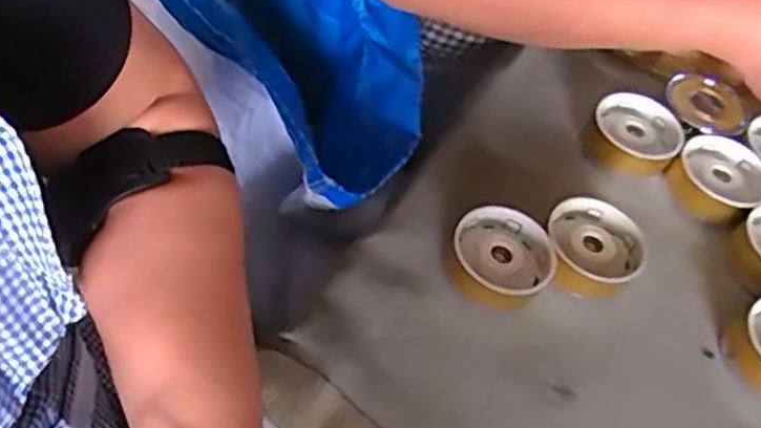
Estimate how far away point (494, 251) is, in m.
0.48
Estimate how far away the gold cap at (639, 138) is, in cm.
57.3
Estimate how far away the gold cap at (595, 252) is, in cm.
51.1
